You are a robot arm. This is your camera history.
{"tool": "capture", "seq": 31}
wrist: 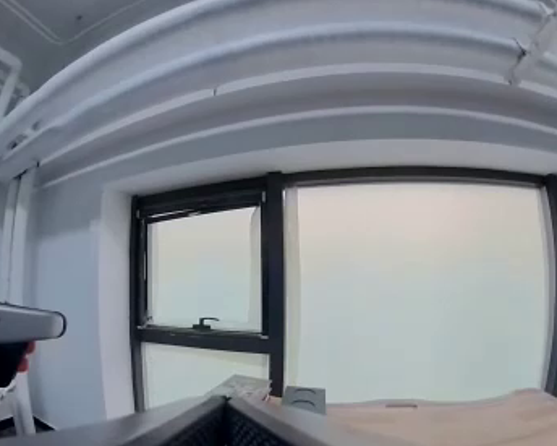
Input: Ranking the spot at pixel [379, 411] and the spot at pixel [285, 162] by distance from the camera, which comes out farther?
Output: the spot at pixel [285, 162]
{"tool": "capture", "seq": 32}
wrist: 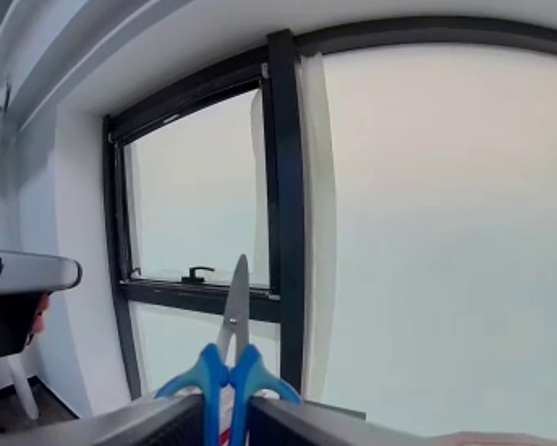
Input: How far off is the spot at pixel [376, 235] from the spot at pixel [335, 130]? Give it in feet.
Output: 1.1 ft
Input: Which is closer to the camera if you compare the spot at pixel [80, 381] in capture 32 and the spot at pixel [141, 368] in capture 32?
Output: the spot at pixel [80, 381] in capture 32
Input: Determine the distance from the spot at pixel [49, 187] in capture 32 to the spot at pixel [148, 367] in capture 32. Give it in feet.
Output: 3.4 ft
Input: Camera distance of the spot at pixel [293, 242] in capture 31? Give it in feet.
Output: 4.3 ft
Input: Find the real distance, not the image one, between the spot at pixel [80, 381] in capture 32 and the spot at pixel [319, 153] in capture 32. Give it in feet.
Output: 4.7 ft
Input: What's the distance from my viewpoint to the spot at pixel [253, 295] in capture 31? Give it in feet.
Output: 4.1 ft
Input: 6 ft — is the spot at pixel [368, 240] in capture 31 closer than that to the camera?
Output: yes
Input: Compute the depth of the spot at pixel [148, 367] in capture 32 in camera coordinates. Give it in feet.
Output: 3.3 ft
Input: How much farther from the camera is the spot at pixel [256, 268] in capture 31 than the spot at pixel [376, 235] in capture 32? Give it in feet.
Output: 1.8 ft
